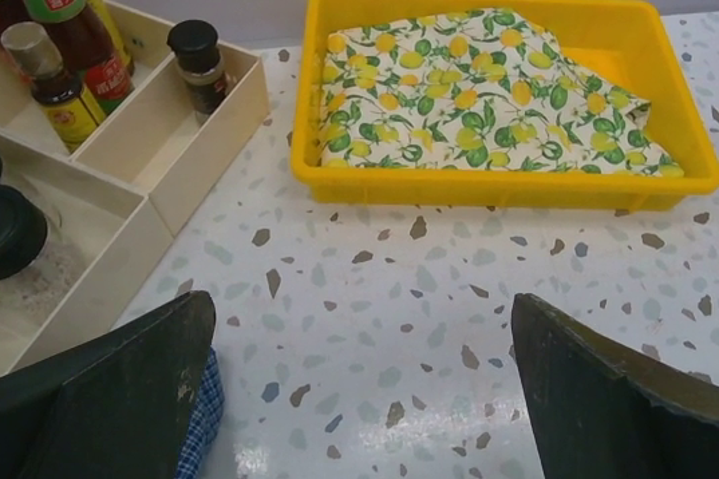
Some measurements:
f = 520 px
Question: Forward distance along the approach axis, fingertips to the bottle at (55, 3), in mm? Tell me briefly.
Answer: Close to 303 millimetres.

Question: If the end effector travels 70 millimetres straight along where it's pointed, does it stop short of the pale wooden box at (138, 210)? Return a boolean.
Answer: True

Question: is the pale wooden box at (138, 210) more right than the gripper fingers
Return a boolean.
Answer: False

Question: Where's the bottle at (55, 3) relative to the claw, left or right? Tell me briefly.
Answer: The bottle at (55, 3)? left.

